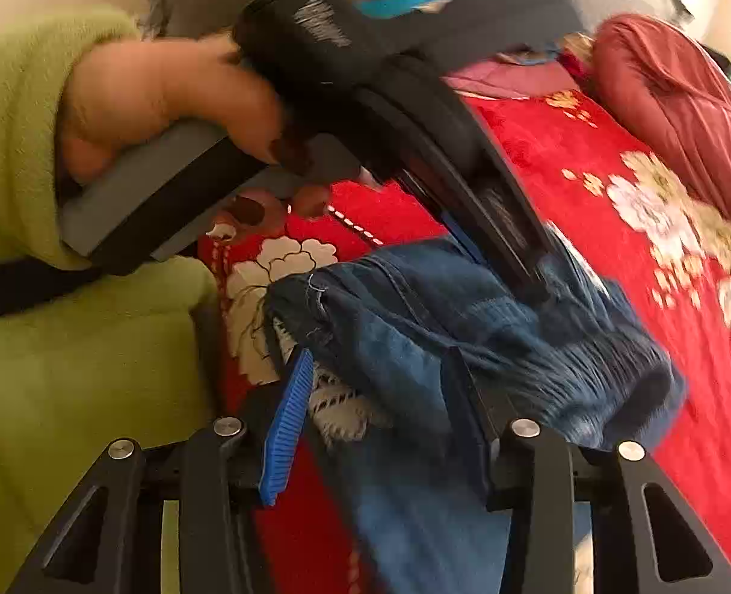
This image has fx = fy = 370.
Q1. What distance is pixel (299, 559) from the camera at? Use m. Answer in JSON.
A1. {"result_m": 0.132}

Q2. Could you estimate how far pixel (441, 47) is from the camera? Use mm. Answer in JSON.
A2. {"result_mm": 90}

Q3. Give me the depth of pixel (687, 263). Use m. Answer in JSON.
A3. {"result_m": 0.299}

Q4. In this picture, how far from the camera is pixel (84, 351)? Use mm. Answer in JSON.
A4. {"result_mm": 148}

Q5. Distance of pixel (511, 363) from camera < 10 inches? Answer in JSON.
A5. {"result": true}

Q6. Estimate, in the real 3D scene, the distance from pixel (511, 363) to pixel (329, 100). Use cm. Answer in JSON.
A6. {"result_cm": 11.8}

